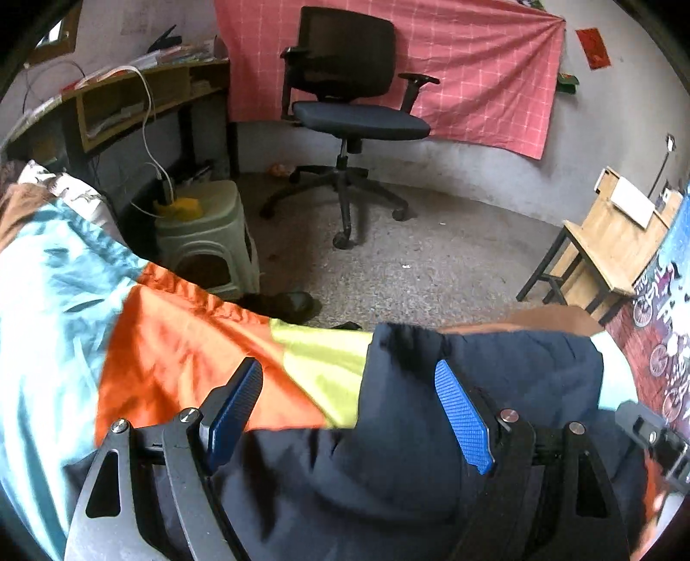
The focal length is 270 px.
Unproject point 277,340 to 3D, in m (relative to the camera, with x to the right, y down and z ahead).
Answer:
(-0.063, 0.044, 0.232)

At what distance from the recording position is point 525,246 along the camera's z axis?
1.34 m

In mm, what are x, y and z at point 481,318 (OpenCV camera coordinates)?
(525, 106, 937)

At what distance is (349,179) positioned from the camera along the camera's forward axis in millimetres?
1150

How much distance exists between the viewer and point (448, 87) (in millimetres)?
1024

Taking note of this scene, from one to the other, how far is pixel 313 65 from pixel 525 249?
1.49 meters

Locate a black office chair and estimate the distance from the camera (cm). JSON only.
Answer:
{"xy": [345, 94], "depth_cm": 98.9}

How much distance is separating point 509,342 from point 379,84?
1248 mm

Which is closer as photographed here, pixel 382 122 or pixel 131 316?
pixel 131 316

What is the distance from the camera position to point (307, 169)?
4.302ft

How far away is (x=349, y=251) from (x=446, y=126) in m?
0.96

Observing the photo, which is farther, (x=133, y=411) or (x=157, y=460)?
(x=133, y=411)

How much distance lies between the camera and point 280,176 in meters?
1.40

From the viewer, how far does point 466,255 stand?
1.18m

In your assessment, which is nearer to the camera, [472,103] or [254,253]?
[254,253]

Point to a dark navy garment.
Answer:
(431,432)

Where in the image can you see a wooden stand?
(613, 241)

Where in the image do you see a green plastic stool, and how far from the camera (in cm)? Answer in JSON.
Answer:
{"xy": [207, 232], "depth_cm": 56.8}

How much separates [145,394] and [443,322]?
90.8cm

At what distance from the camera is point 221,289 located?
2.272 feet

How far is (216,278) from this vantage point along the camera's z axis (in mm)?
708
